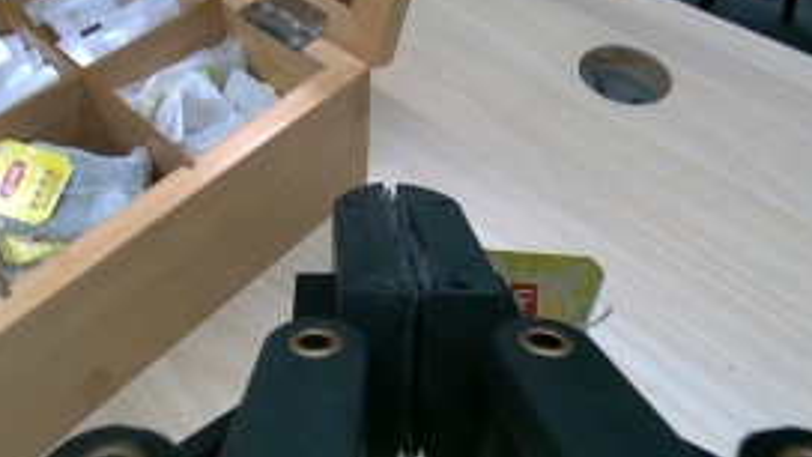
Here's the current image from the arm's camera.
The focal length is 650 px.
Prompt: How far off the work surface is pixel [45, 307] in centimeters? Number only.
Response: 7.1

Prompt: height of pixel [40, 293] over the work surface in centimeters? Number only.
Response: 7.5

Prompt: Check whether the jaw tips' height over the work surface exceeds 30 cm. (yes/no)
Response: No

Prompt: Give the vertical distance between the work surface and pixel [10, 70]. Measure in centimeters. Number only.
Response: 6.4

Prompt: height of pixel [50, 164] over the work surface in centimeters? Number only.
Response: 6.4

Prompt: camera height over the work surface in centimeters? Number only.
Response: 24.1

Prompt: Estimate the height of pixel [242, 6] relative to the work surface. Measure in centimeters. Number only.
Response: 7.5

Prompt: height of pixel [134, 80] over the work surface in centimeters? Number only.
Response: 6.1

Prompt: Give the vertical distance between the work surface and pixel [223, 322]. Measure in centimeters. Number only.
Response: 0.0

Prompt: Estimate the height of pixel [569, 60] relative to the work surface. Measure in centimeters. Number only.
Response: 0.0

